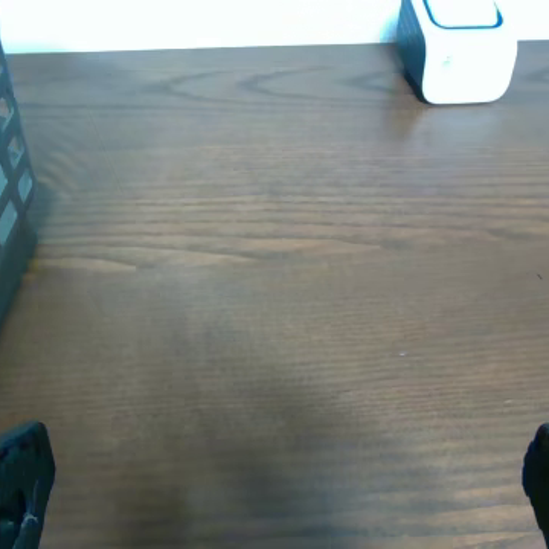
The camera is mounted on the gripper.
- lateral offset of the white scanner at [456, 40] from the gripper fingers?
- Right 14.8 cm
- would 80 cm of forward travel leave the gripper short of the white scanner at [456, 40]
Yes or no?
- No
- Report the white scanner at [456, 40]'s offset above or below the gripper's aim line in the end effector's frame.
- Up 6.7 cm
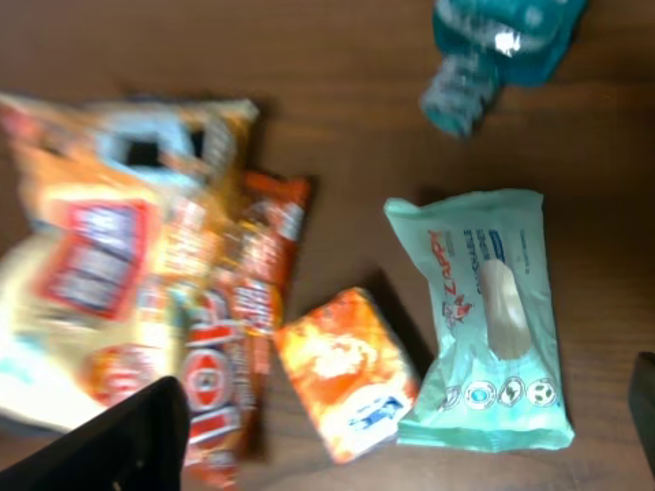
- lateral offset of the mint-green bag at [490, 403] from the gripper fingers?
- Right 4.1 cm
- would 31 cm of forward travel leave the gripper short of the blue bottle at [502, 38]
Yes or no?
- No
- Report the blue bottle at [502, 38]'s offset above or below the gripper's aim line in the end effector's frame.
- Up 7.3 cm
